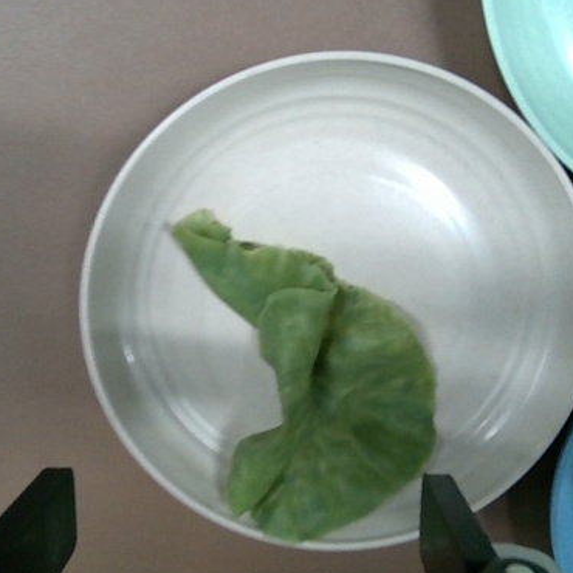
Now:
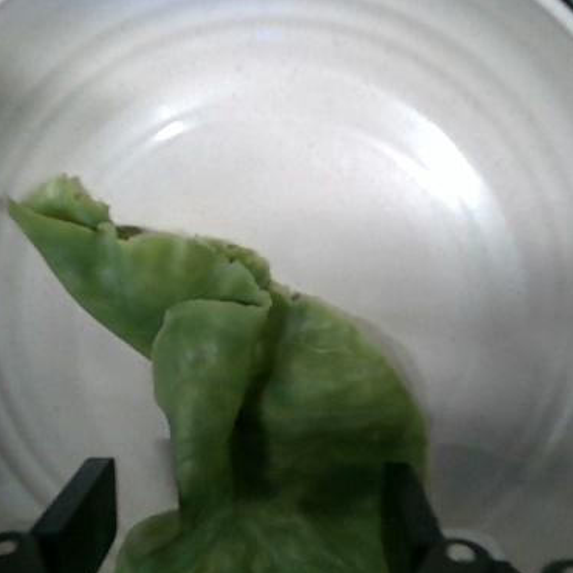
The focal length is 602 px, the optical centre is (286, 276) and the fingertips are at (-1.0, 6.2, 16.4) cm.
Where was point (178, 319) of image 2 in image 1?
[277, 300]
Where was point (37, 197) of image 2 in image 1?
[189, 223]
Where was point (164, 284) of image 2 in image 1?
[270, 278]
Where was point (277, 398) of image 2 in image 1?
[339, 351]
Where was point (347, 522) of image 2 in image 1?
[381, 439]
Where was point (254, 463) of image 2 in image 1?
[323, 395]
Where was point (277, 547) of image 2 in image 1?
[336, 455]
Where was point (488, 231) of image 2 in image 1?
[474, 245]
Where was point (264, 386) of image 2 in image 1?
[329, 344]
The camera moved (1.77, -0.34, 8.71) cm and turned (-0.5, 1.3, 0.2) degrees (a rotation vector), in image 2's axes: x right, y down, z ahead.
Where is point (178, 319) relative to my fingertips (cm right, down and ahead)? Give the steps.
Same point in image 1: (277, 300)
Lens distortion: small
Corrected for the turn = (277, 300) rotated by (0.5, -1.3, -0.2) degrees = (263, 295)
Disparity in x = 263 − 178 = 85 px
Pixels from centre = 263 − 286 = -23 px
Depth = (focal length × move right − pixels from centre × move ahead) ÷ disparity = (602 × 1.77 − (-23) × 8.71) ÷ 85 = (1065.54 − (-200.33)) ÷ 85 = 1265.87 ÷ 85 = 14.9 cm
Right of the camera = (x − centre x) × depth ÷ focal length = (178 − 286) × 14.9 ÷ 602 = -2.7 cm
Down from the camera = (y − centre y) × depth ÷ focal length = (319 − 276) × 14.9 ÷ 602 = 1.1 cm
From the fingertips = (right, down, depth) − fingertips = (-2.7, 1.1, 14.9) − (-1.0, 6.2, 16.4) = (-1.7, -5.1, -1.5) cm
Would the fingertips close on that exact spot? no
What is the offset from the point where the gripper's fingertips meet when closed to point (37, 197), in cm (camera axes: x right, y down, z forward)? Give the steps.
Same point in image 1: (189, 223)
Lens distortion: small
Corrected for the turn = (189, 223) rotated by (0.5, -1.3, -0.2) degrees = (175, 218)
Disparity in x = 175 − 37 = 138 px
Pixels from centre = 175 − 286 = -111 px
Depth = (focal length × move right − pixels from centre × move ahead) ÷ disparity = (602 × 1.77 − (-111) × 8.71) ÷ 138 = (1065.54 − (-966.81)) ÷ 138 = 2032.35 ÷ 138 = 14.7 cm
Right of the camera = (x − centre x) × depth ÷ focal length = (37 − 286) × 14.7 ÷ 602 = -6.1 cm
Down from the camera = (y − centre y) × depth ÷ focal length = (197 − 276) × 14.7 ÷ 602 = -1.9 cm
From the fingertips = (right, down, depth) − fingertips = (-6.1, -1.9, 14.7) − (-1.0, 6.2, 16.4) = (-5.1, -8.1, -1.7) cm
Would the fingertips close on that exact spot? no
